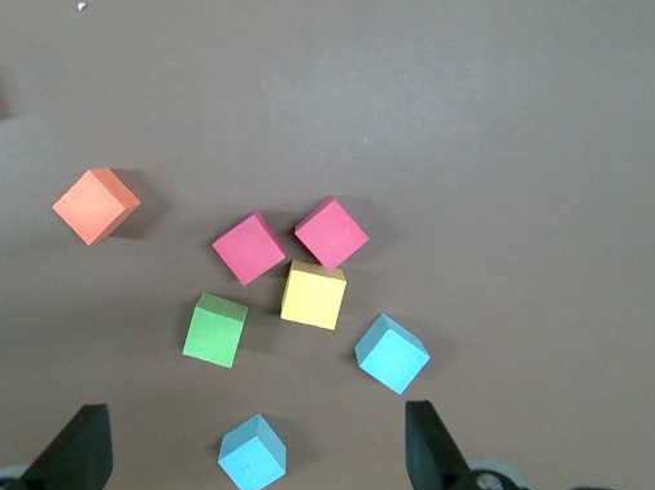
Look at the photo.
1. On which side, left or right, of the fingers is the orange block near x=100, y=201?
It's left for the orange block near x=100, y=201.
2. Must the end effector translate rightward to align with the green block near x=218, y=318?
nope
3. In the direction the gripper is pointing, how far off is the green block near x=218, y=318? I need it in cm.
40.5cm more.
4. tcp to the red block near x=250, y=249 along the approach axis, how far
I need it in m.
0.399m ahead.
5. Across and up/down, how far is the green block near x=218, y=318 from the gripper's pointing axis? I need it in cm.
It's 7.0cm left and 9.3cm down in the gripper's frame.
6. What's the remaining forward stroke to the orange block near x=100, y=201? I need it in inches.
15.7in from the fingertips.
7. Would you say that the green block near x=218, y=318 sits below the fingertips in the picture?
Nope.
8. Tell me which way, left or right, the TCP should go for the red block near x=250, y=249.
Left, judging by the image.
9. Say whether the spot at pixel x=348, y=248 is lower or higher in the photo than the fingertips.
The spot at pixel x=348, y=248 is higher in the photo.
